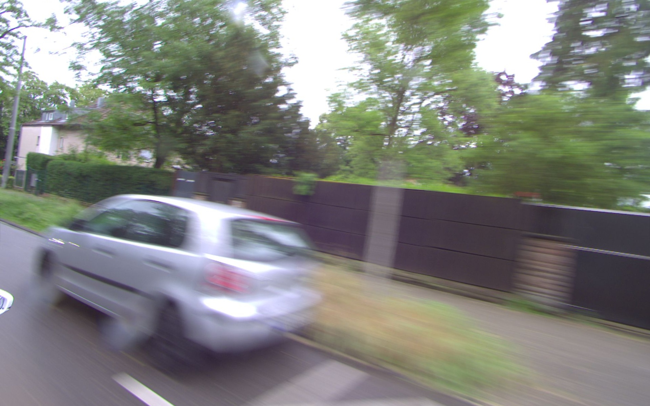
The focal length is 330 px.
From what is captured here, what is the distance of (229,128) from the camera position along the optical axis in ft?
40.9

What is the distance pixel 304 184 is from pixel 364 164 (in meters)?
12.2

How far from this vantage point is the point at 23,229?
9.10 metres

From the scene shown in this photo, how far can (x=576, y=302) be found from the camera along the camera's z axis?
6.53m

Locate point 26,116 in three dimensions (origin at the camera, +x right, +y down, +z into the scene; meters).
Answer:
(-41.68, -12.78, 46.36)

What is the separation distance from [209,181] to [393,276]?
7423mm

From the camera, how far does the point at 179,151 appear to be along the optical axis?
1342 cm

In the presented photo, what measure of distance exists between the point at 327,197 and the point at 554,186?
18.9 ft

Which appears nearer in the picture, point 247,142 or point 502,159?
point 502,159

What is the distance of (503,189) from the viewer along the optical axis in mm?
9934

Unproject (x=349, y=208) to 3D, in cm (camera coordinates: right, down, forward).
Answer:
(59, -8, 870)

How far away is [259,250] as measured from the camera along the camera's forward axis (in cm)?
368

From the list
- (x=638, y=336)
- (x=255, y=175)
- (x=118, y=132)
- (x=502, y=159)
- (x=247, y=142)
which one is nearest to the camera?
(x=638, y=336)

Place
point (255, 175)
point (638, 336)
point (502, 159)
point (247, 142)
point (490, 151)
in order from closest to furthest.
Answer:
point (638, 336)
point (502, 159)
point (490, 151)
point (247, 142)
point (255, 175)

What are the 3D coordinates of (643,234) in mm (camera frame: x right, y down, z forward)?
(5740, 396, 6051)

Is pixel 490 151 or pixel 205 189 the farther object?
pixel 205 189

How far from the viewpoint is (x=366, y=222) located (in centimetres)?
840

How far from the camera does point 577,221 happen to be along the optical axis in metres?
6.58

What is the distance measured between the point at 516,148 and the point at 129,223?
7.75 m

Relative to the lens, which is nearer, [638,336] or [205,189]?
[638,336]

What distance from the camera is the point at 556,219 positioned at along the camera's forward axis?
6.77 meters

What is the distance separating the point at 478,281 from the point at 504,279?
1.61 ft

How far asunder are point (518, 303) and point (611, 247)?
1955 mm
